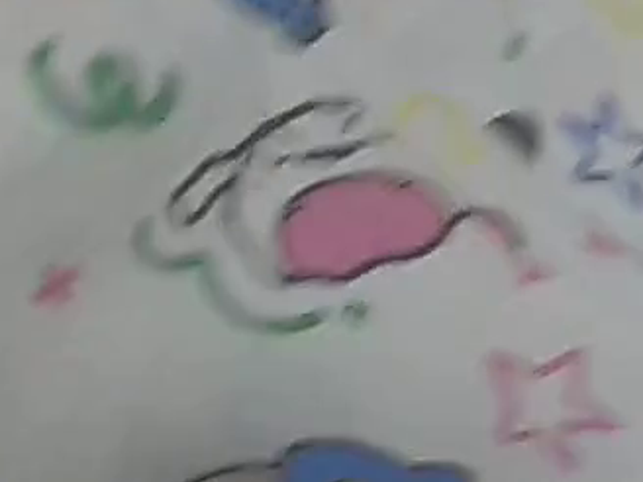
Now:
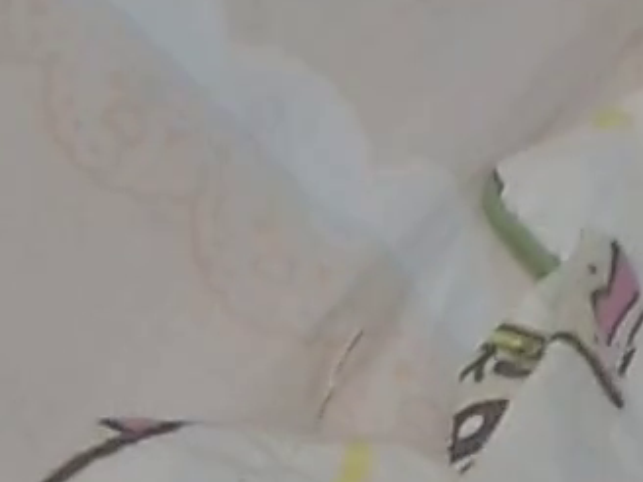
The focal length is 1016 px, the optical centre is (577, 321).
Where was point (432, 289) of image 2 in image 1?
out of view
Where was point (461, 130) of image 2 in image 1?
out of view
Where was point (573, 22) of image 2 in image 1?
out of view
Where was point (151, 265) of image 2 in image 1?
out of view
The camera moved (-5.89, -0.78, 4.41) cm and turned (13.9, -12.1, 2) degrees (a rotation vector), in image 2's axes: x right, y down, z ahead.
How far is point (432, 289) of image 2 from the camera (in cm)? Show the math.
In image 1: out of view, so can't triangulate
Depth by eye: about 13.7 cm
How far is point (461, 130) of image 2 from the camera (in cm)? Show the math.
In image 1: out of view, so can't triangulate
Depth by eye: about 14.9 cm
